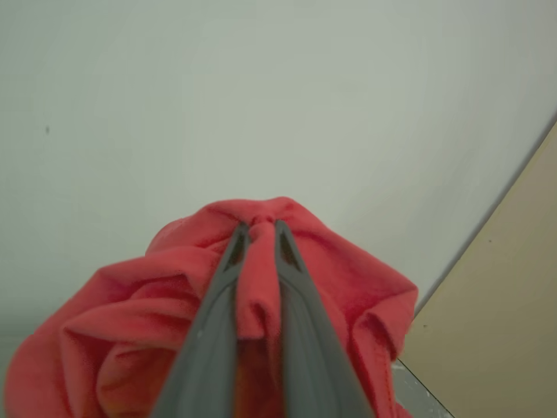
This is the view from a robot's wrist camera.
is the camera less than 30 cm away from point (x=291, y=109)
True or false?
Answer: false
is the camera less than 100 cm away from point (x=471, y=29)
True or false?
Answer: true
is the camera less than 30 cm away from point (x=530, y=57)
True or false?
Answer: false
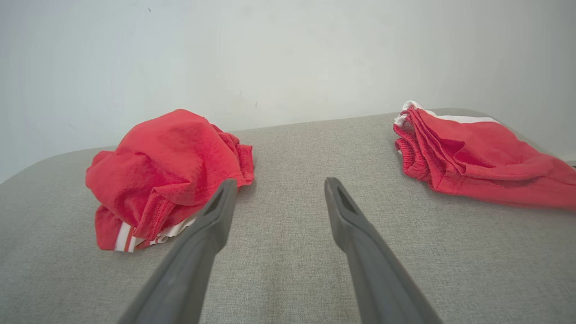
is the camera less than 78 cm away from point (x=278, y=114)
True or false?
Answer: true
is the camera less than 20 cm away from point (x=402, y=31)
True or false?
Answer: false
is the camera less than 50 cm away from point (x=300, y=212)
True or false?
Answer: true
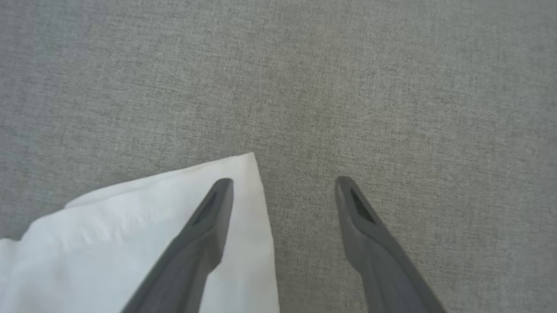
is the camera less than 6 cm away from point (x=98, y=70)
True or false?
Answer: false
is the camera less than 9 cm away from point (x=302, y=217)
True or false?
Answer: false
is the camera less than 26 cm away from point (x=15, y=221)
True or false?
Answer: true
